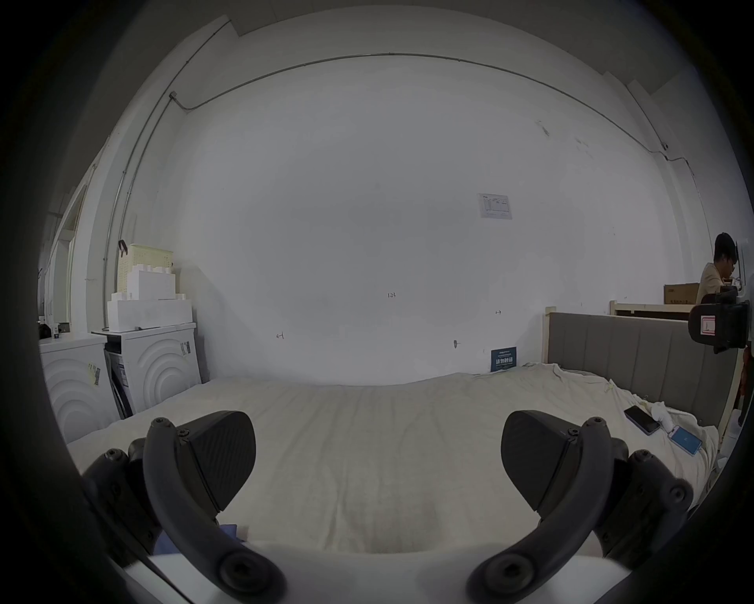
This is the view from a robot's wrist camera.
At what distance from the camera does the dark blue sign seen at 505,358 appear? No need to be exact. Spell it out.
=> one hundred sixteen centimetres
